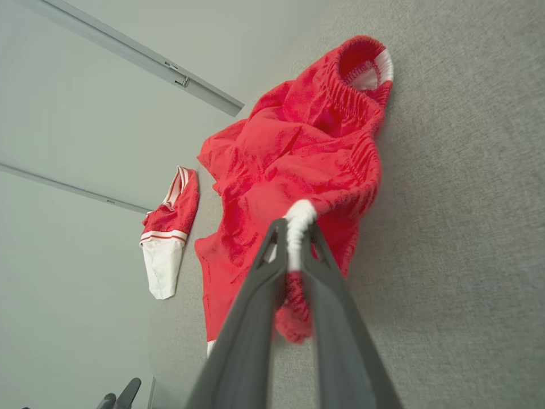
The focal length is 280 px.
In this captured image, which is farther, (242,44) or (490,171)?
(242,44)

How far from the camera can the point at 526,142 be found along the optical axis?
105 mm

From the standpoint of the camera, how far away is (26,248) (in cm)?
100.8

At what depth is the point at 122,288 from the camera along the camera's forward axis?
1144 mm

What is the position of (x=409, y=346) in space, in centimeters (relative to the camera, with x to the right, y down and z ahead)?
(6.7, 7.0, 13.4)

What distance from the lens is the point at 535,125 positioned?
0.338ft

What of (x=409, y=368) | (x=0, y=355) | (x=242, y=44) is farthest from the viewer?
(x=0, y=355)

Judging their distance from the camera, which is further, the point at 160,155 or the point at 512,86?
the point at 160,155

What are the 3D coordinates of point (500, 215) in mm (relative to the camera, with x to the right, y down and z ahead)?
(93, 4, 109)

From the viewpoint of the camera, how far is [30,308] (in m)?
0.963

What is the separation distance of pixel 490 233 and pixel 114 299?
1.280 metres

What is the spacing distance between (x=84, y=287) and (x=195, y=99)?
0.824 m

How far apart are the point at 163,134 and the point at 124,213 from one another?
0.480 meters

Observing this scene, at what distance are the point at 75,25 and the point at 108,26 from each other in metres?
0.071

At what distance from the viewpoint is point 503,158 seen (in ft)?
0.363

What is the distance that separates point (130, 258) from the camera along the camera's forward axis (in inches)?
47.28

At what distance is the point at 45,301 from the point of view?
3.255 feet

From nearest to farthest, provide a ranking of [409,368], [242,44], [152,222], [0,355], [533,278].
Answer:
1. [533,278]
2. [409,368]
3. [152,222]
4. [242,44]
5. [0,355]

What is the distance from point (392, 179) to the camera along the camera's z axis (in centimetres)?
15.3

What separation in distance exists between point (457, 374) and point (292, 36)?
353mm

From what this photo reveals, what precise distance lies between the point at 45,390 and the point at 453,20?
1341mm

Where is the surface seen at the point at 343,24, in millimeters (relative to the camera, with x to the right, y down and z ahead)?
(61, -155, 235)

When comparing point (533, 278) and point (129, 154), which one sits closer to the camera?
point (533, 278)
